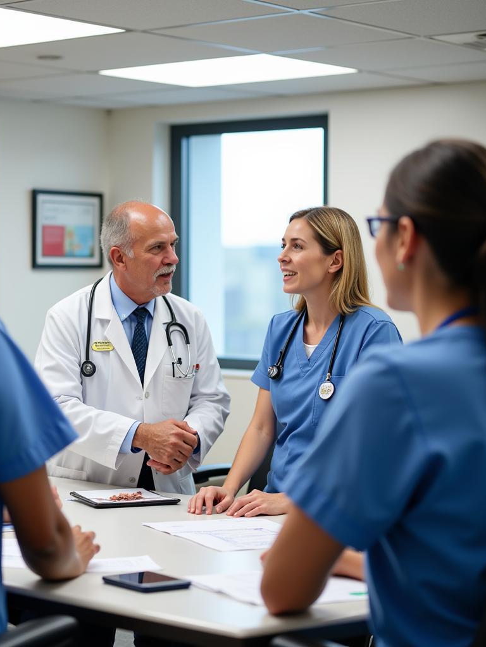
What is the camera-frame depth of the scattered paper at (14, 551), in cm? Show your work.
Opposite edges: (14, 537), (14, 568)
Real span parallel to the image plane ≈ 6.2 cm
Span in pixels = 568 − 537 = 31 px
Focal length ≈ 950 px
Depth = focal length × real span / span in pixels = 950 × 6.2 / 31 = 190.0 cm
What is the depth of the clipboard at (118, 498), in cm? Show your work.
Opposite edges: (82, 503), (178, 498)
Real span parallel to the image plane ≈ 25.0 cm
Span in pixels = √((178 − 82)² + (503 − 498)²) = 96 px
Depth = focal length × real span / span in pixels = 950 × 25.0 / 96 = 247.4 cm
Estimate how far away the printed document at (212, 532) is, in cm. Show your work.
Opposite edges: (144, 525), (280, 525)
Real span parallel to the image plane ≈ 31.1 cm
Span in pixels = 280 − 144 = 136 px
Depth = focal length × real span / span in pixels = 950 × 31.1 / 136 = 217.2 cm
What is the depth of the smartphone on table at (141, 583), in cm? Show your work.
Opposite edges: (103, 582), (190, 582)
Real span parallel to the image plane ≈ 15.9 cm
Span in pixels = 190 − 103 = 87 px
Depth = focal length × real span / span in pixels = 950 × 15.9 / 87 = 173.6 cm
